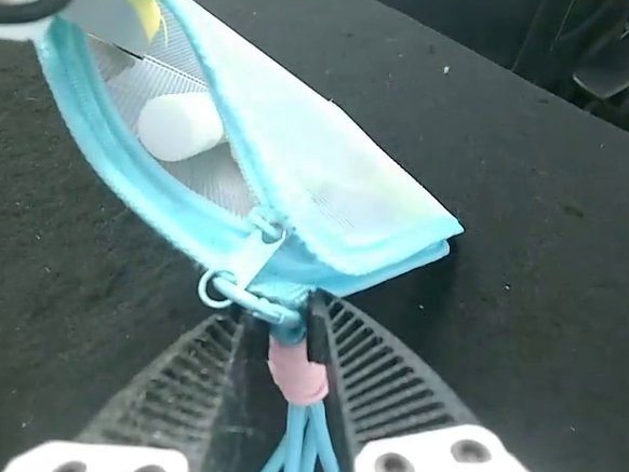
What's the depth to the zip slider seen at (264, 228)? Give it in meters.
0.134 m
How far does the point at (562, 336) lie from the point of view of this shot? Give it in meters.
0.258 m
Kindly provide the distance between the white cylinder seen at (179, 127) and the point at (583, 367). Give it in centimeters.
22.4 cm
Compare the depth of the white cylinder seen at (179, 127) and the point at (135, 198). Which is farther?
the white cylinder seen at (179, 127)
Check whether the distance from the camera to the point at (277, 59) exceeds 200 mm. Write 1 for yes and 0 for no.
1
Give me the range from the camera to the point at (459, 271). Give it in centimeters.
27.4 cm
